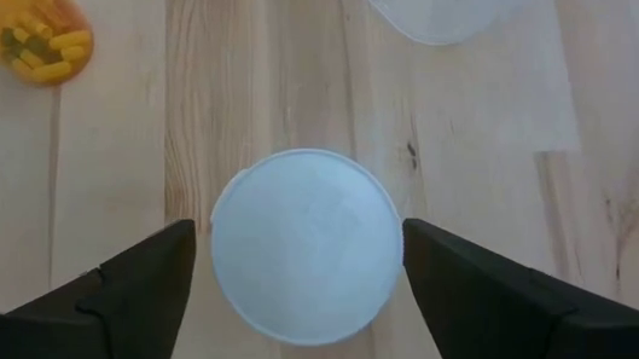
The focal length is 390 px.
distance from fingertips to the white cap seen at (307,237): 20 millimeters.
